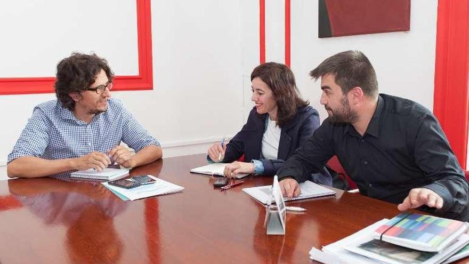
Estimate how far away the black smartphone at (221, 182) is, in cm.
193.1
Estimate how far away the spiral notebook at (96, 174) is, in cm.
213.7
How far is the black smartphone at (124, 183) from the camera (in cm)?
189.9
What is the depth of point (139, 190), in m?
1.841
